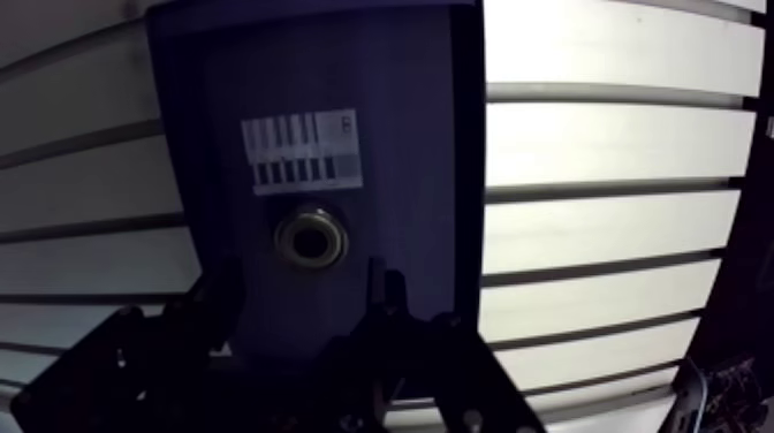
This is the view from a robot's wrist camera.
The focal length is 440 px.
The longest measurement of the white label is around 50 millimeters.
